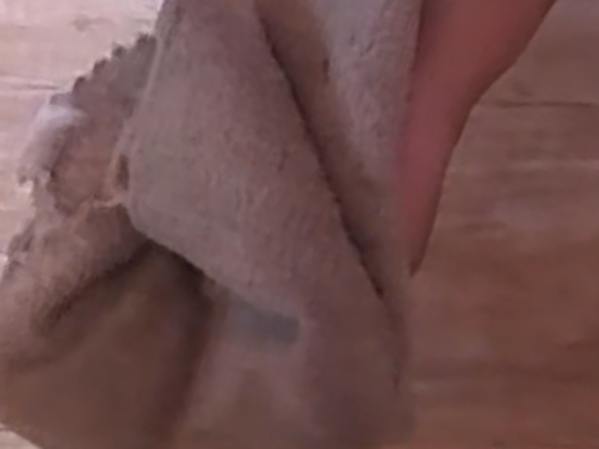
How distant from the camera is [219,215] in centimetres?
29.6

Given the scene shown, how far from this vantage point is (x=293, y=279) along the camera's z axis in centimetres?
28.3

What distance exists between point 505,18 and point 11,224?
0.232 meters

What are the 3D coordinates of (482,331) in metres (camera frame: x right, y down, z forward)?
(0.073, 0.042, 0.427)

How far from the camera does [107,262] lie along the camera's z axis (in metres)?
0.326

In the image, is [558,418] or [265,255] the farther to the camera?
[558,418]

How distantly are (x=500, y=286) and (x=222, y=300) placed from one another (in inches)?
5.78

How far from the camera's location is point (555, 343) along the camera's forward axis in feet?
1.383

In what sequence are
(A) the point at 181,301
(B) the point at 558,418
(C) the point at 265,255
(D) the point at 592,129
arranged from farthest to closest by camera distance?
(D) the point at 592,129 > (B) the point at 558,418 > (A) the point at 181,301 > (C) the point at 265,255

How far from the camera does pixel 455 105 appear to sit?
321 mm

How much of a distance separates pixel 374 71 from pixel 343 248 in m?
0.051

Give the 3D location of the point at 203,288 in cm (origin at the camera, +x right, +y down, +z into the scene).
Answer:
(-2.9, 1.9, 33.4)

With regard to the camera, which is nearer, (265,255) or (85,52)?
(265,255)

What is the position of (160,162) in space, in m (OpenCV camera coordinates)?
(-0.040, -0.018, 0.311)

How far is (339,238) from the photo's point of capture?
0.291 m

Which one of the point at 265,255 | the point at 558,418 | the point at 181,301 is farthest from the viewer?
the point at 558,418

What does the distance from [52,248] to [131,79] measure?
0.067 m

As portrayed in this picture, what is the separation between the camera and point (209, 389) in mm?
322

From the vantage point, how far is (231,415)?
0.306 m

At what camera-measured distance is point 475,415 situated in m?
0.417

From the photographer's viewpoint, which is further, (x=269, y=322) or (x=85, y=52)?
(x=85, y=52)

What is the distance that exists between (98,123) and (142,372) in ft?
0.304

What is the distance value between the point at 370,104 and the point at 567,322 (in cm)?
16.6
